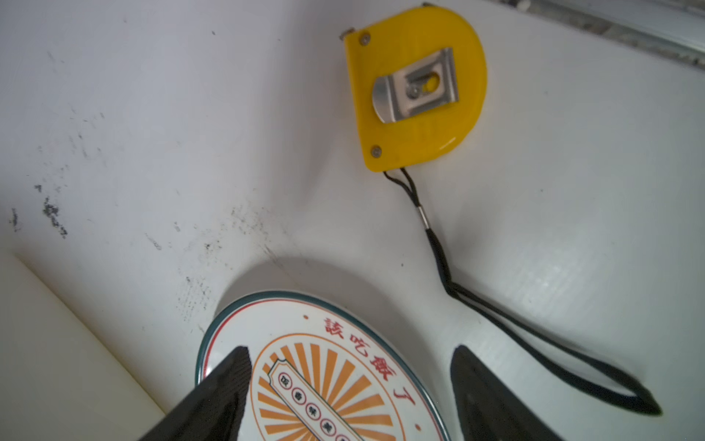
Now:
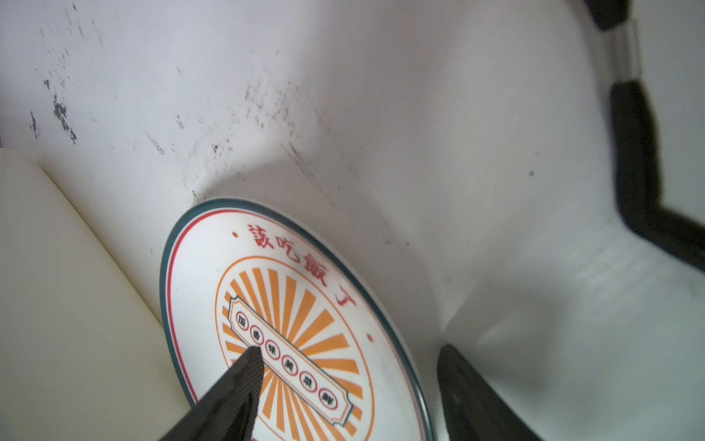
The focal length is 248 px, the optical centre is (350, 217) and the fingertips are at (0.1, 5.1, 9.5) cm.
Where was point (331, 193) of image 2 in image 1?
[294, 276]
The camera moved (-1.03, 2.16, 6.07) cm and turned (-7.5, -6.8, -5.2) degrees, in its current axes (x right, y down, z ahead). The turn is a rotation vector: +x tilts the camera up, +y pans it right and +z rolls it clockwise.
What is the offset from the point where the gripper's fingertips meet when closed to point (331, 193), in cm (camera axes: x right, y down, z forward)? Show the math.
In image 1: (294, 276)
Lens distortion: small, but non-square pixels can throw off triangulation
Depth ≈ 10.7 cm
Right of the camera = (x - centre x) · depth / focal length = (331 - 350) · 10.7 / 248 = -0.8 cm
Down from the camera = (y - centre y) · depth / focal length = (193 - 217) · 10.7 / 248 = -1.0 cm
Offset = (right, down, depth) - fingertips = (-0.8, -1.0, 10.7) - (0.1, 5.1, 9.5) = (-0.9, -6.1, 1.2) cm
If I closed now, would that point be between the fingertips? no
